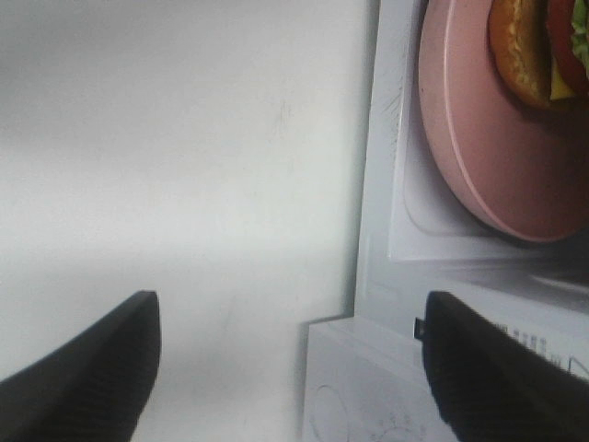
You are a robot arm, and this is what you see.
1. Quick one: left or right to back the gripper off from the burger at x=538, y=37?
left
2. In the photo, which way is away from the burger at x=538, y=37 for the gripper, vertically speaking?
down
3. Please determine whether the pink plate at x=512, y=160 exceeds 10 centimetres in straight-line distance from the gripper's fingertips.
yes
